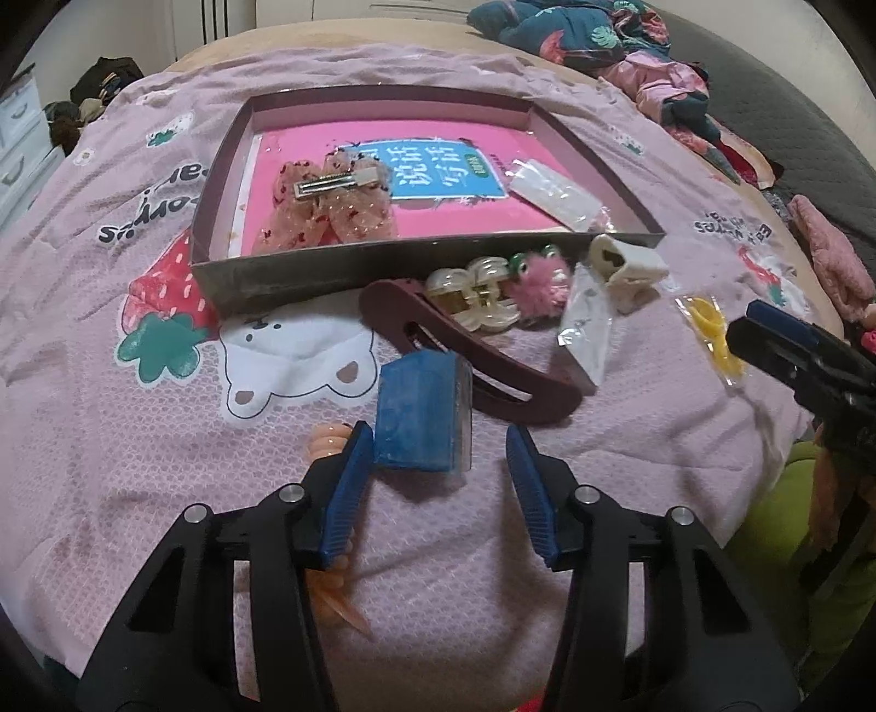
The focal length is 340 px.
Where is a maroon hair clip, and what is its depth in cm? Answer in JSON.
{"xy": [482, 351], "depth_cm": 13.3}
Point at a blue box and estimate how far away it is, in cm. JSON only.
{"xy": [421, 417], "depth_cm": 10.8}
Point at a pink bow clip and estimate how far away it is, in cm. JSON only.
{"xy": [328, 203], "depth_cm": 16.4}
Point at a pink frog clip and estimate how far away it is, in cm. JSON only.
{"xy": [539, 277], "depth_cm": 16.0}
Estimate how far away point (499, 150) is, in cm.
27.9
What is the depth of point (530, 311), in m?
0.16
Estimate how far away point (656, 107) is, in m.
0.58
